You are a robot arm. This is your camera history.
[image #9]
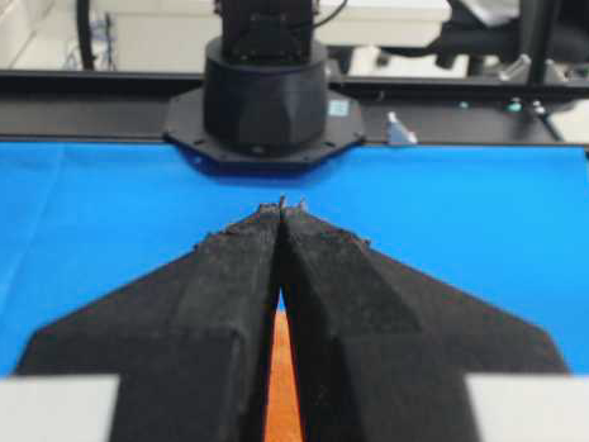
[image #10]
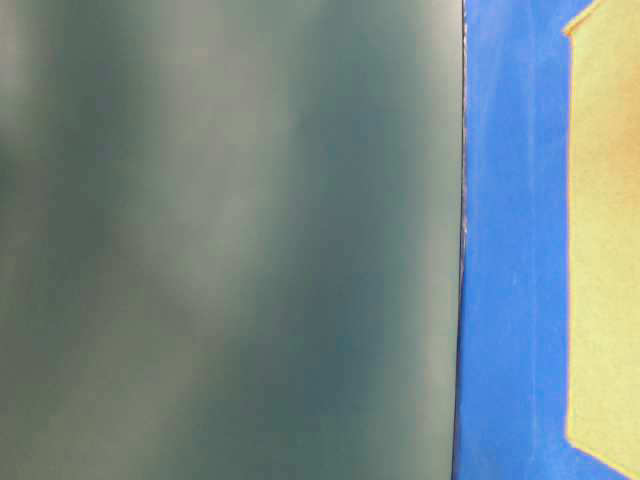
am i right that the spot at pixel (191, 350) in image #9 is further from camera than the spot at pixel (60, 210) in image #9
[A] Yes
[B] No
B
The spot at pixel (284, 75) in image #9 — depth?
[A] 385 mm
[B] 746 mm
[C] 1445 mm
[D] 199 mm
B
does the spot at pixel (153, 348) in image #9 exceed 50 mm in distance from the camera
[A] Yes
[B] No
A
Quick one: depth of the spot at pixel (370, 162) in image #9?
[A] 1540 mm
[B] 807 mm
B
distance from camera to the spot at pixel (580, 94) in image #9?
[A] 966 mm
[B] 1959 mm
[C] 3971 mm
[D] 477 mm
A
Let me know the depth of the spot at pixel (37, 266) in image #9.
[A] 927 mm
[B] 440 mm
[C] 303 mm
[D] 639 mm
D
